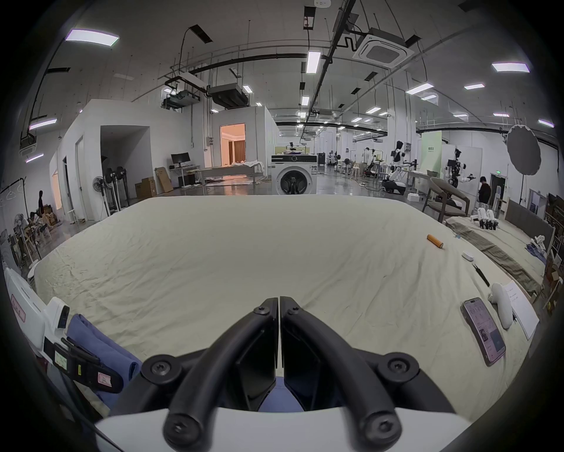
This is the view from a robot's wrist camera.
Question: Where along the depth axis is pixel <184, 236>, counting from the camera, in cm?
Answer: About 51.2 cm

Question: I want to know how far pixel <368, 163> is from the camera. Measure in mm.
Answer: About 6908 mm

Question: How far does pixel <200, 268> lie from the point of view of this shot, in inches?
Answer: About 14.1 in

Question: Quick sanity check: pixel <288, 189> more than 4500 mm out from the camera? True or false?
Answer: False

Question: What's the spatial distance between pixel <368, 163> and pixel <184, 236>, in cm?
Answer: About 836.2 cm

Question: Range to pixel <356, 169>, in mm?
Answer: About 7066 mm

